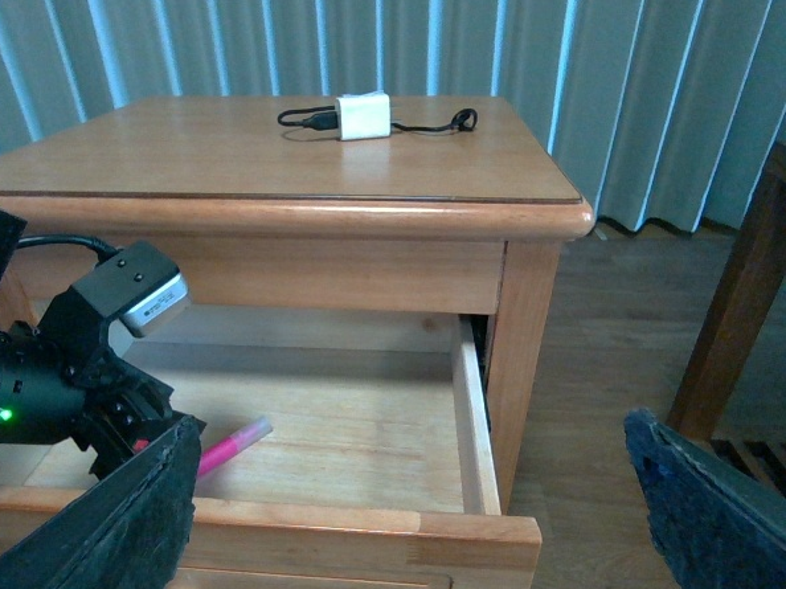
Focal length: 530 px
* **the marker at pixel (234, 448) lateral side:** left
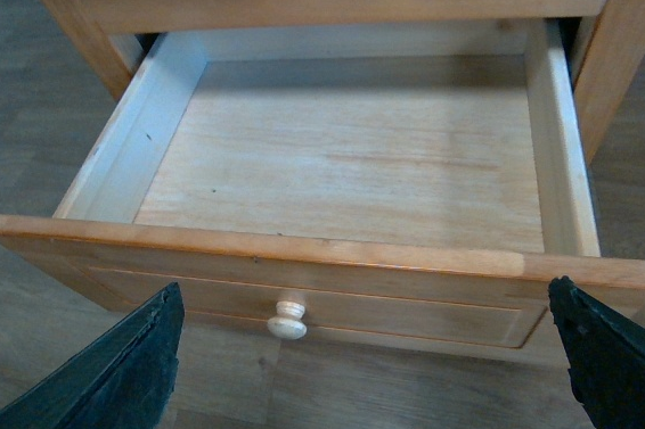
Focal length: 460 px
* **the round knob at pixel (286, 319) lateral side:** left
